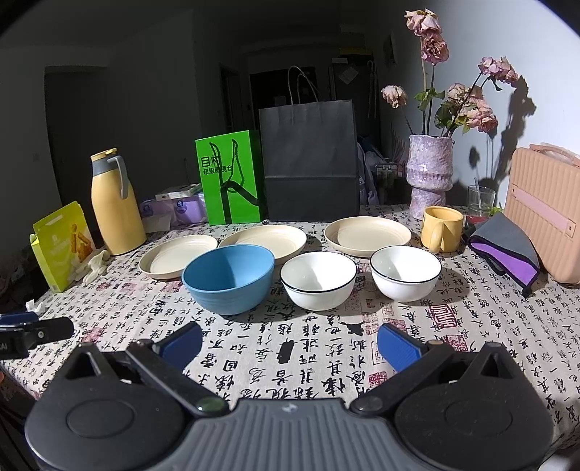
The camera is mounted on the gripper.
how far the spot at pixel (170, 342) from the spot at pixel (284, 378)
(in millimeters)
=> 246
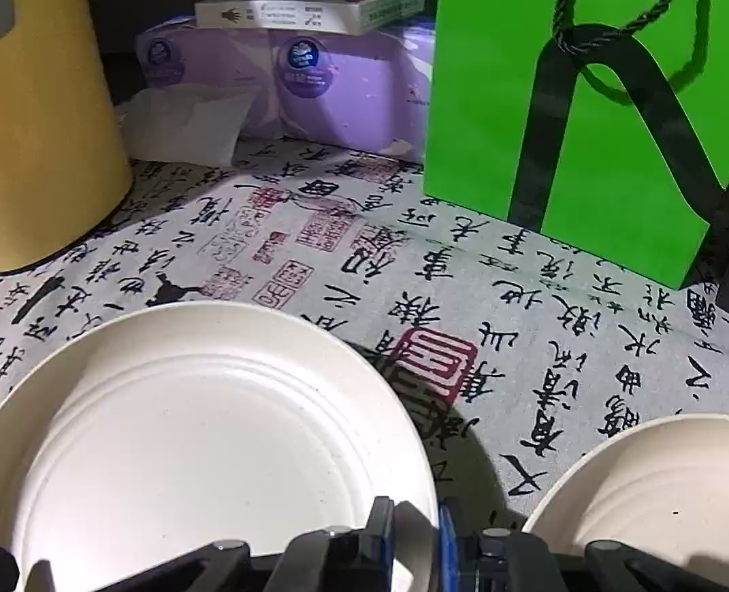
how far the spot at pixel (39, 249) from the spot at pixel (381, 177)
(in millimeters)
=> 248
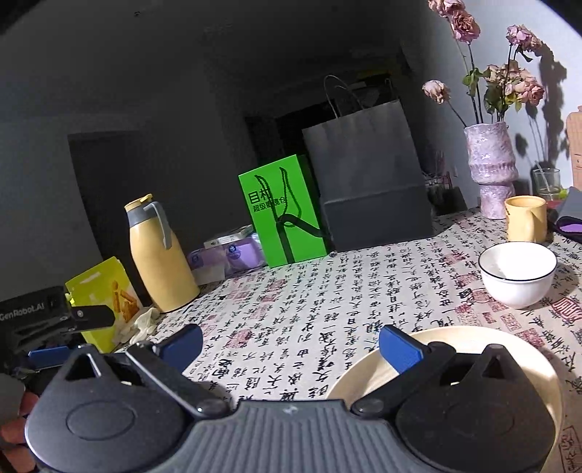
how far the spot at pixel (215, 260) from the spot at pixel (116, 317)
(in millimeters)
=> 361
